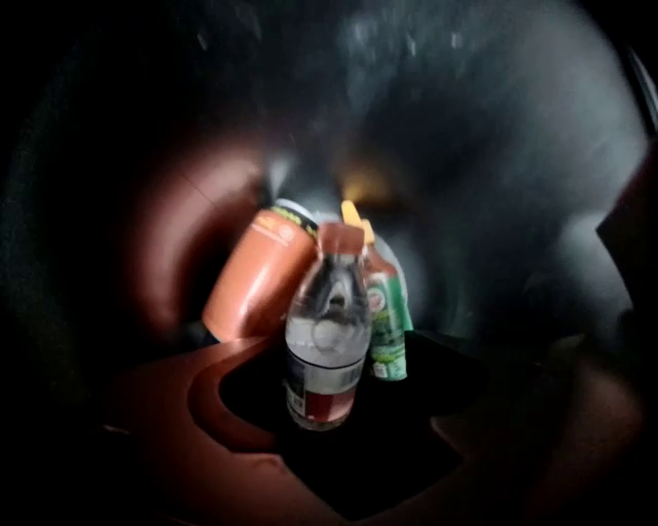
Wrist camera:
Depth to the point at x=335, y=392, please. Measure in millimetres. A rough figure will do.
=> 61 mm.
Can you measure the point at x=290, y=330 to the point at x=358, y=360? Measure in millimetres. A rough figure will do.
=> 33 mm.
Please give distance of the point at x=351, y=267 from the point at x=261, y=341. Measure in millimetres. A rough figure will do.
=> 57 mm.
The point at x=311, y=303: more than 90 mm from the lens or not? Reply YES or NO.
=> NO.
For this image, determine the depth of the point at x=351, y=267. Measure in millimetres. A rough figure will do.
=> 69 mm.
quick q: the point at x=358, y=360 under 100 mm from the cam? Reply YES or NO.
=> YES.
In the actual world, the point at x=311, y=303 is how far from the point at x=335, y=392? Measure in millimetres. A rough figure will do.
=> 46 mm.
